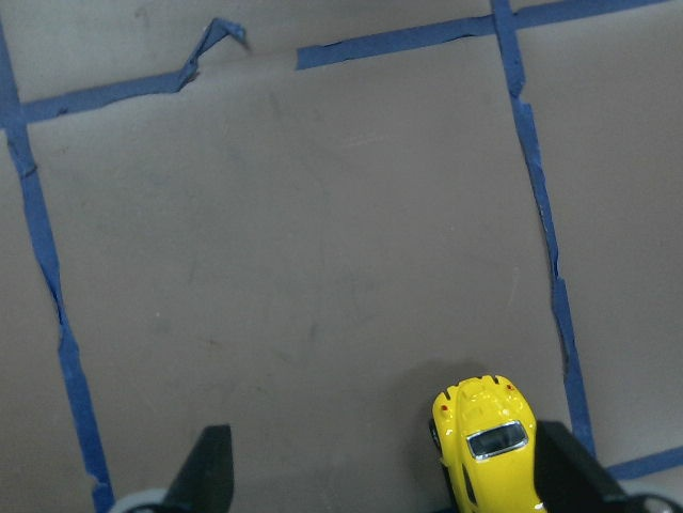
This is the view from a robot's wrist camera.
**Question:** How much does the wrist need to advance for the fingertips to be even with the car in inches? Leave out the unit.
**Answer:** 2.4

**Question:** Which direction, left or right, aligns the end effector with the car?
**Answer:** right

